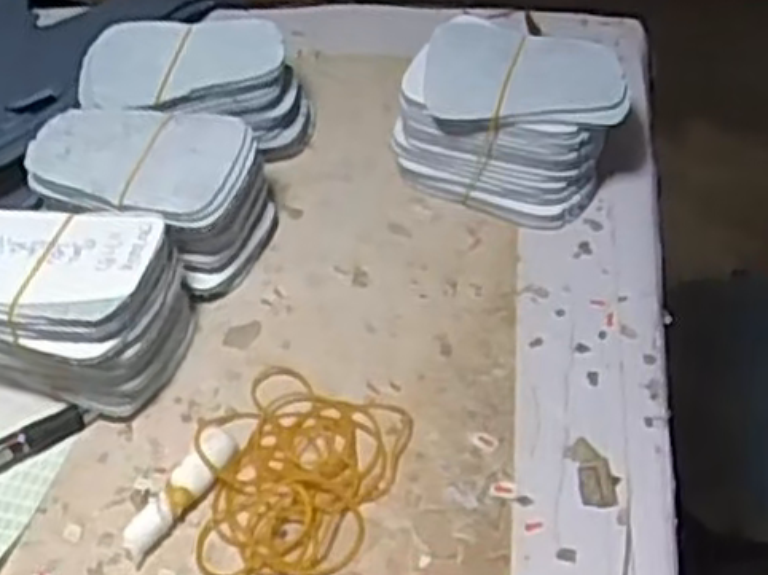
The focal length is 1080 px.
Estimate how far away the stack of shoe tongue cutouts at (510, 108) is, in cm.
55.0
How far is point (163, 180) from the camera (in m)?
0.493
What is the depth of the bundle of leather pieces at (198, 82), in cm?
56.9
